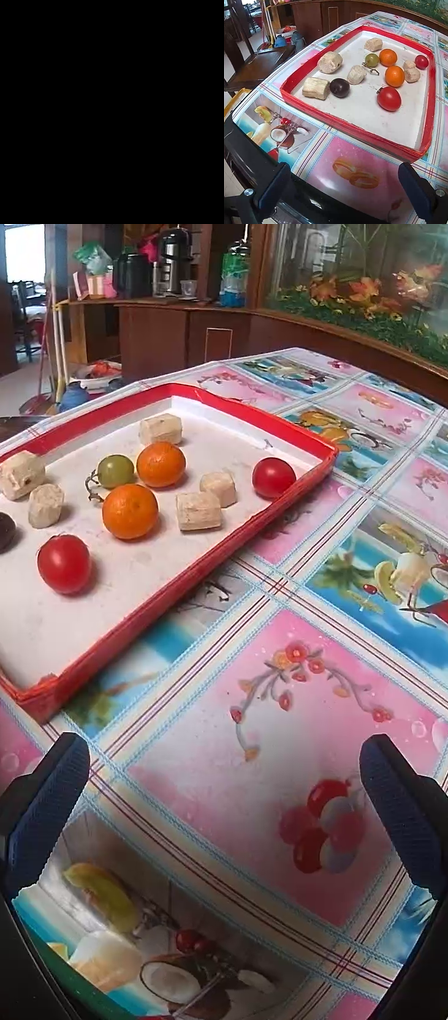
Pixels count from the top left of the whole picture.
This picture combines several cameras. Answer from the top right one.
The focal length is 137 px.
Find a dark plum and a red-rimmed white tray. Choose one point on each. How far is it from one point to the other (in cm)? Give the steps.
Dark plum: at (339, 87), depth ≈ 17.8 cm
Red-rimmed white tray: at (432, 95), depth ≈ 17.6 cm
Offset in the image plane ≈ 14.1 cm
Depth offset = 17.8 - 17.6 = 0.2 cm
Total distance = sqrt(offset in the image plane^2 + depth offset^2) = sqrt(14.1^2 + 0.2^2) = 14.1 cm
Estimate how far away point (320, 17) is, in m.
1.09
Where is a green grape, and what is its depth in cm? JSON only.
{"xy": [371, 60], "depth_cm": 22.2}
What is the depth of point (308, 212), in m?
0.12
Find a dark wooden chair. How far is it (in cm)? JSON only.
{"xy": [234, 60], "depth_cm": 60.5}
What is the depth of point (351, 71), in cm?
19.4
